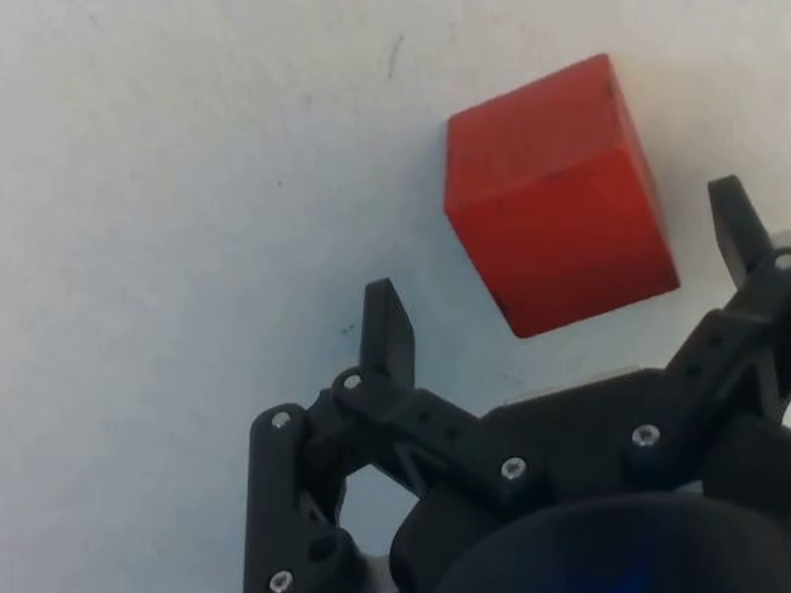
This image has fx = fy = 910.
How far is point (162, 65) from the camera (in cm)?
26.3
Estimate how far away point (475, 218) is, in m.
0.235
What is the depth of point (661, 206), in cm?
28.2
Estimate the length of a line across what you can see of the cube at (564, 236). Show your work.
Actual size ≈ 6.7 cm
Endpoints: (511, 92), (594, 316)
Apparent size = √((594 − 511)² + (316 − 92)²) = 239 px
